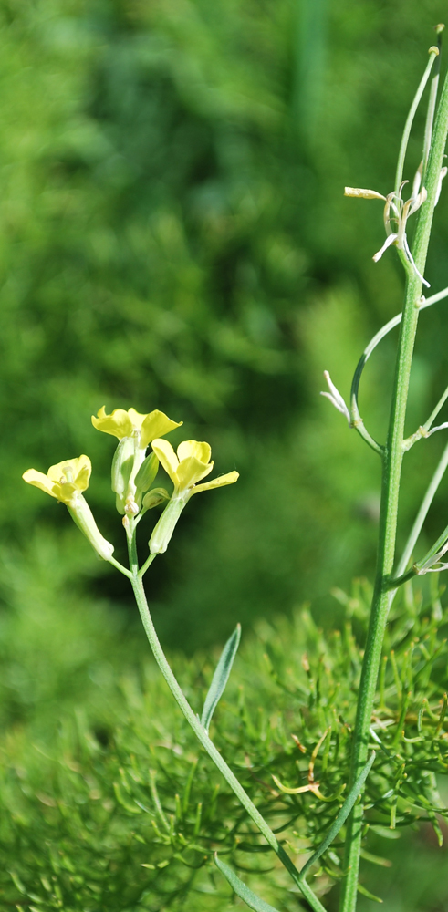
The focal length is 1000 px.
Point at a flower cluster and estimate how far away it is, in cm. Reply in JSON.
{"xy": [133, 475], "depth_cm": 13.3}
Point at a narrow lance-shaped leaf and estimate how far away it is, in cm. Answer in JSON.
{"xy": [220, 677], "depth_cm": 13.4}
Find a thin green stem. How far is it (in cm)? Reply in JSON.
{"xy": [410, 120], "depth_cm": 12.8}
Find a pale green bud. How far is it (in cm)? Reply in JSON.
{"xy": [122, 471], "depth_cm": 13.2}
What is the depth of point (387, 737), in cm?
16.1
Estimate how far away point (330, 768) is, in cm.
16.1
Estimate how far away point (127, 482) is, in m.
0.132
